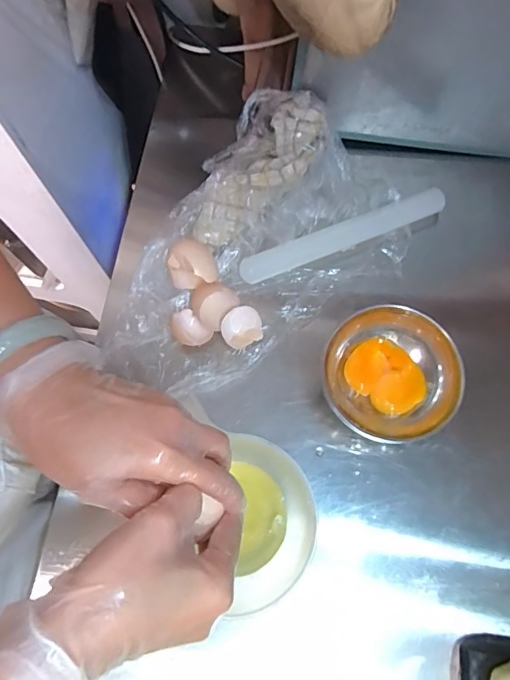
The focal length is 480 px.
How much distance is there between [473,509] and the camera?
1.375ft

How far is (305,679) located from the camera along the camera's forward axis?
1.249 feet

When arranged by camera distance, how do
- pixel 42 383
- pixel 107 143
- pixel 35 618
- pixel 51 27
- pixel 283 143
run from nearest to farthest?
1. pixel 35 618
2. pixel 42 383
3. pixel 283 143
4. pixel 51 27
5. pixel 107 143

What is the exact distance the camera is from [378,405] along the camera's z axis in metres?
0.425

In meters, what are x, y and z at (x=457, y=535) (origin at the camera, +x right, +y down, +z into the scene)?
(0.175, 0.169, 0.412)

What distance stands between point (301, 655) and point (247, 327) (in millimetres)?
281

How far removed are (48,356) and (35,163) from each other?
1.215 feet

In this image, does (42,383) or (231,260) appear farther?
(231,260)

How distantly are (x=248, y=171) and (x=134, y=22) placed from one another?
0.736 ft

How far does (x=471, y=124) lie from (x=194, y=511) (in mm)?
459

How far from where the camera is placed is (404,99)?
0.469m

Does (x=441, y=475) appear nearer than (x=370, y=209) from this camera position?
Yes

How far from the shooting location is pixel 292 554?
377 millimetres

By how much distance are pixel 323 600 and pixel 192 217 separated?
0.360m

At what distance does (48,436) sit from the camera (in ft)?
0.832

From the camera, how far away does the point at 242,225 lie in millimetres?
468

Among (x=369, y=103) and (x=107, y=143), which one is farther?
(x=107, y=143)

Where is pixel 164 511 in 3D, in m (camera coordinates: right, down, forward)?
(-0.046, 0.088, 0.245)

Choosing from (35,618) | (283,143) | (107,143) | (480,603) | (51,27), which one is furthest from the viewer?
(107,143)

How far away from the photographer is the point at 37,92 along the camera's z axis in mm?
525

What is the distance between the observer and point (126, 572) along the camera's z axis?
22.5 cm

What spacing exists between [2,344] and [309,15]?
29.4 centimetres

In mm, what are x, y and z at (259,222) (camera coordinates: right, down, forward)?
(5, -112, 455)
